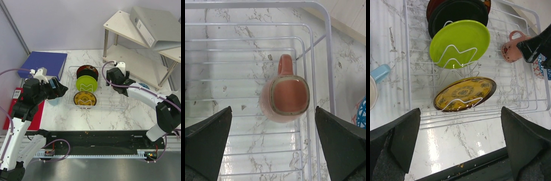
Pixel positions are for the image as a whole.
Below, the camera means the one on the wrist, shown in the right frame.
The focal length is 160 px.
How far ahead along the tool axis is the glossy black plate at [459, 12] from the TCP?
27.6 centimetres
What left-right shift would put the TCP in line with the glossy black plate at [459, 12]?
left 0.2 centimetres
